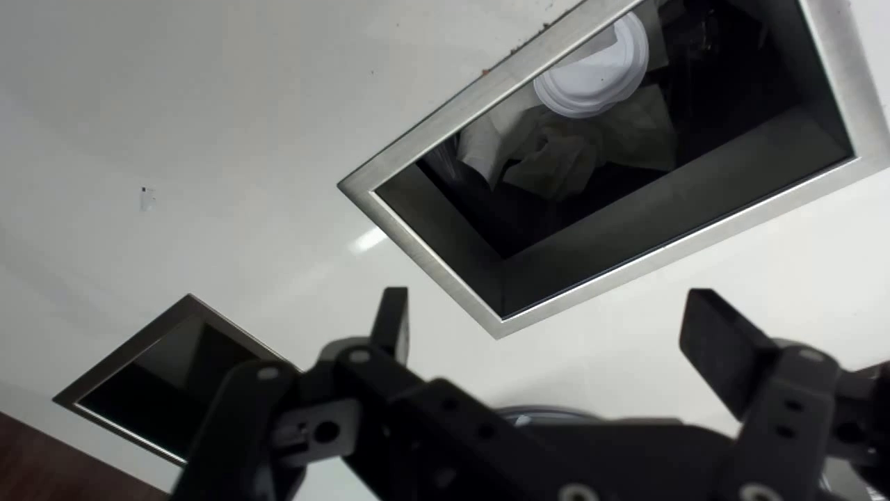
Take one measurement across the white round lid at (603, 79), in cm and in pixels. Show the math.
True size: about 5.0 cm
Edges: (587, 56), (619, 101)
Size in the image = sqrt((619 - 587)^2 + (101 - 56)^2) = 55 px
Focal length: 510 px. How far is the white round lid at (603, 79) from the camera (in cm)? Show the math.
Depth = focal length * true size / size in the image = 510 * 5.0 / 55 = 46.4 cm
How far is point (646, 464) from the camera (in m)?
0.086
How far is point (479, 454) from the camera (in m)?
0.079
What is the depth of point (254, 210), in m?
0.372
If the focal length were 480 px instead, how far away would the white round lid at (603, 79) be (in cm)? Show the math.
Depth = focal length * true size / size in the image = 480 * 5.0 / 55 = 43.6 cm
